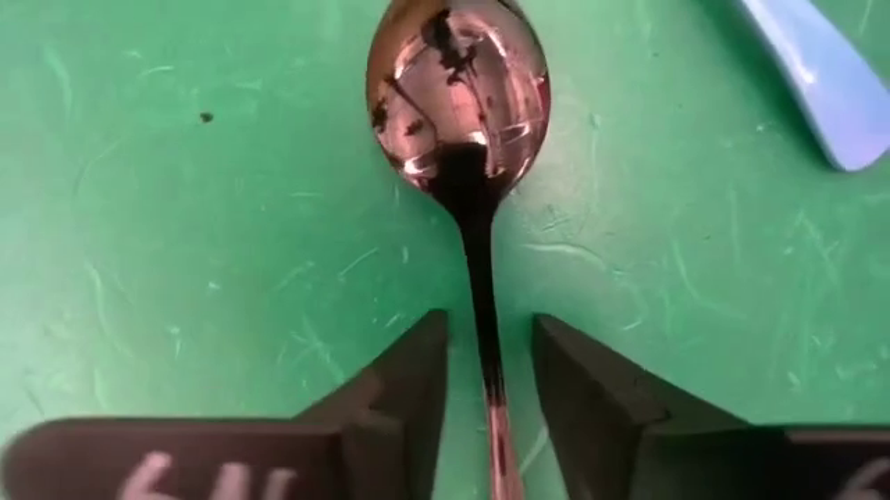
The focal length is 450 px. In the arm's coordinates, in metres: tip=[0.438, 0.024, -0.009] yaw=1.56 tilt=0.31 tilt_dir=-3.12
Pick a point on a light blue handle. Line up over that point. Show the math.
Light blue handle: at (814, 84)
Spot straight below the gripper: (493, 328)
Error right in the image ≈ 0.066 m
Error up in the image ≈ 0.055 m
Image right, in the arm's axes = (cos(yaw), sin(yaw)) = (cos(1.56), sin(1.56)) = (0.011, 1.000)
Image up, in the arm's axes = (-sin(yaw), cos(yaw)) = (-1.000, 0.011)
Move = error right × image right + error up × image up = 0.066 × (0.011, 1.000) + 0.055 × (-1.000, 0.011) = (-0.054, 0.067) m
Goal = tip + move = (0.438, 0.024) + (-0.054, 0.067) = (0.384, 0.091) m
Distance to move = √((-0.054)² + 0.067²) = 0.086 m
Lined up before the move (within 0.02 m)? 0.086 ≥ 0.02, so no
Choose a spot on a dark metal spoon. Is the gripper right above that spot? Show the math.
Dark metal spoon: at (463, 125)
Spot straight below the gripper: (493, 328)
Error right in the image ≈ -0.007 m
Error up in the image ≈ 0.043 m
Image right, in the arm's axes = (cos(yaw), sin(yaw)) = (cos(1.56), sin(1.56)) = (0.011, 1.000)
Image up, in the arm's axes = (-sin(yaw), cos(yaw)) = (-1.000, 0.011)
Move = error right × image right + error up × image up = -0.007 × (0.011, 1.000) + 0.043 × (-1.000, 0.011) = (-0.043, -0.007) m
Goal = tip + move = (0.438, 0.024) + (-0.043, -0.007) = (0.395, 0.017) m
Distance to move = √((-0.043)² + (-0.007)²) = 0.044 m
Lined up (within 0.02 m)? 0.044 ≥ 0.02, so no
